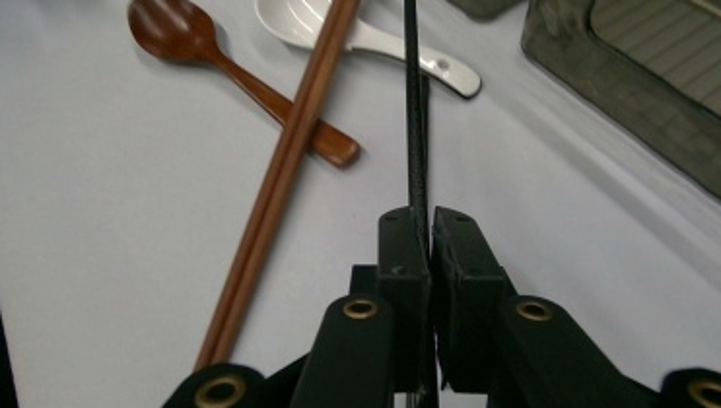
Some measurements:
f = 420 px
### Estimate the extra distance from the camera to the surface at (183, 28) compared with the surface at (249, 294).
a: 8 centimetres
b: 3 centimetres
c: 5 centimetres
d: 2 centimetres
a

### Which is closer to where the photo was taken from, the surface at (587, 187) or the surface at (597, 292)?
a: the surface at (597, 292)
b: the surface at (587, 187)
a

### How far is the surface at (117, 34) from me, looking through this camera?
a: 15 centimetres
b: 28 centimetres
c: 8 centimetres
b

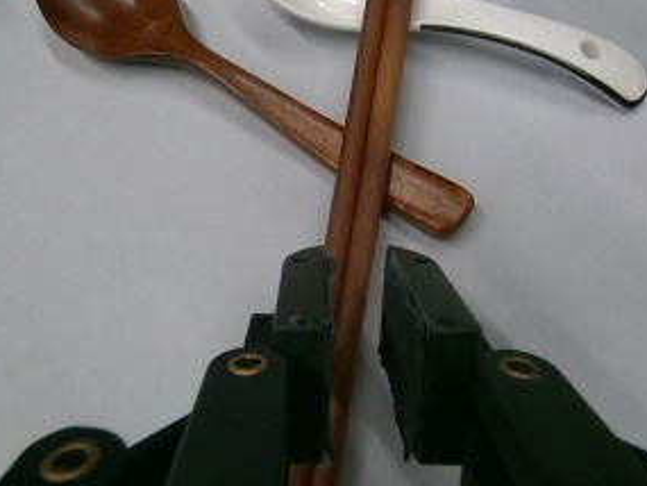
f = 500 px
### Estimate the extra distance from the camera to the wooden spoon at (166, 35) compared with the surface at (568, 282).
a: 7 centimetres
b: 14 centimetres
c: 4 centimetres
c

### Which is closer to where the photo was taken from, the surface at (468, 314) or the surface at (473, 101)?
a: the surface at (468, 314)
b: the surface at (473, 101)
a

### How far is the surface at (114, 355) from me, looking through this camera?
a: 35 centimetres
b: 13 centimetres
c: 57 centimetres
d: 21 centimetres
b

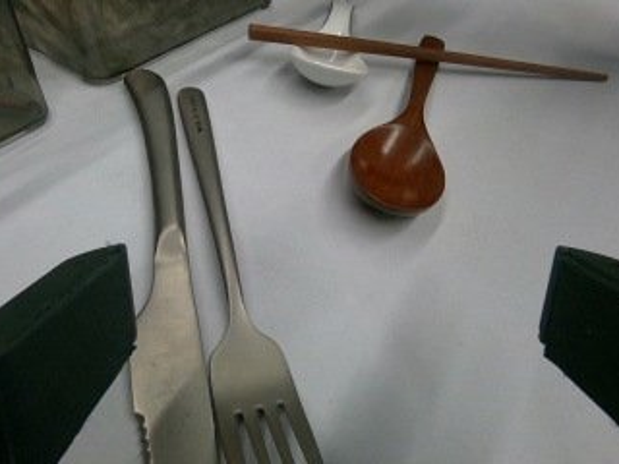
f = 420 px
### Which is closer to where the photo was taken from, the surface at (242, 163) or the brown chopstick at (420, 51)?
a: the brown chopstick at (420, 51)
b: the surface at (242, 163)
b

### How far is the wooden spoon at (397, 159) from me, looking through this camera?
a: 18 centimetres
b: 5 centimetres
c: 36 centimetres
d: 9 centimetres
a

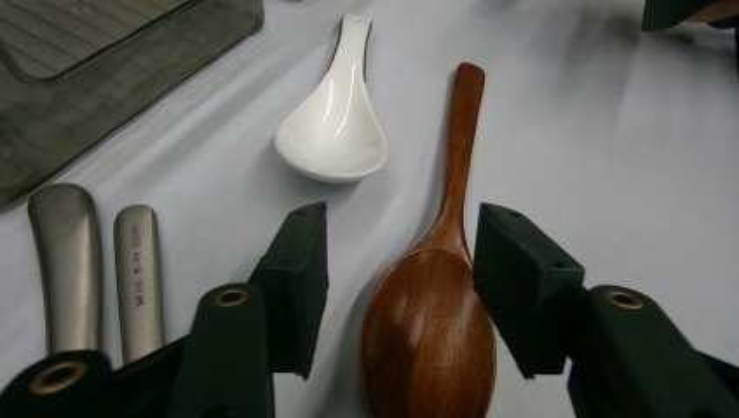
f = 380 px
### How far is the white ceramic spoon at (333, 131) from me, looking through this camera?
a: 70 centimetres
b: 33 centimetres
c: 7 centimetres
d: 15 centimetres
d

